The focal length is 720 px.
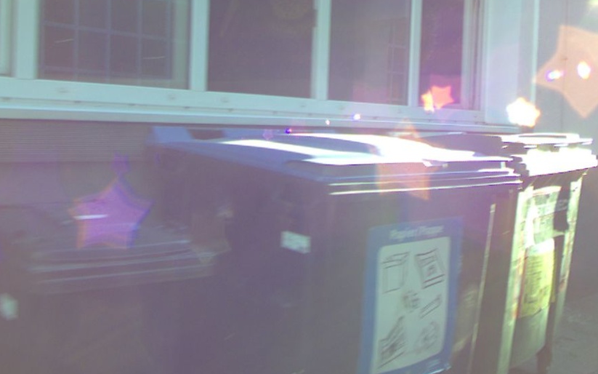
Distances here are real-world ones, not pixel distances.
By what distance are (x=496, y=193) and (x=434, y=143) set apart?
1.51 feet

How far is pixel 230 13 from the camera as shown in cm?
742

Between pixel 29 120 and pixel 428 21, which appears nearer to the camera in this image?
pixel 29 120

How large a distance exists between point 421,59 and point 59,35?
264cm

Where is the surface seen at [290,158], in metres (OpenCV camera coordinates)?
(-0.03, -0.09, 2.42)

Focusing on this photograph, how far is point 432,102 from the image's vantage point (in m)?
5.78

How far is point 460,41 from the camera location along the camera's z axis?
5.68 meters

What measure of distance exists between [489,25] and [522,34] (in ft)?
0.81

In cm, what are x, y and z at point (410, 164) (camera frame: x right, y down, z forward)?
(39, -8, 264)

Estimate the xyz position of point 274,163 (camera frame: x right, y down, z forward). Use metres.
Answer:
(-0.09, -0.08, 2.46)

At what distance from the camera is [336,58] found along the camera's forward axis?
4163mm

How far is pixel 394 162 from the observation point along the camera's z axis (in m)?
2.58

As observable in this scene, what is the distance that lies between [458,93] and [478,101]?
17cm

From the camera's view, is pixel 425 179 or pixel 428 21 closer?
pixel 425 179

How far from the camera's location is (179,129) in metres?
2.98

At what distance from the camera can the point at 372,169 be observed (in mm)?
2470

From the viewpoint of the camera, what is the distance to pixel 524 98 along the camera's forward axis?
5463mm

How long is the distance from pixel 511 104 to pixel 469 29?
24.6 inches

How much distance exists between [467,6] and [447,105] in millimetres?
849

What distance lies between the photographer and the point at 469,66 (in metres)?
5.60
